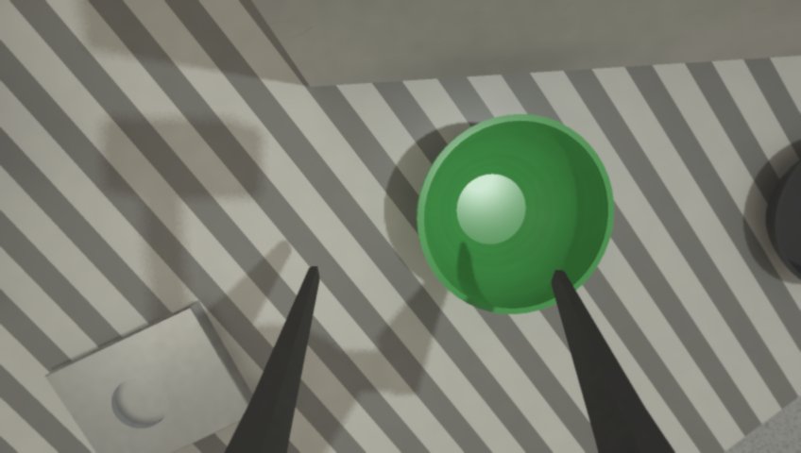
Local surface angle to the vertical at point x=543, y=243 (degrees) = 43
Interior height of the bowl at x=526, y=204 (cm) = 3.6
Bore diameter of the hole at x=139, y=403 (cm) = 2.6
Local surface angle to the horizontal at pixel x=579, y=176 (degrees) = 69
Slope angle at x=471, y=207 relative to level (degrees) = 0
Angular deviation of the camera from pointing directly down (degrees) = 9
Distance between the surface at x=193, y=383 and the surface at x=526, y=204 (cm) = 18.7
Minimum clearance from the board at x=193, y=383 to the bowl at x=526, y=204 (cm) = 11.3
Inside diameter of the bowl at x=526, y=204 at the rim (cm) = 7.9
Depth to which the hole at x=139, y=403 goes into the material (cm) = 0.3
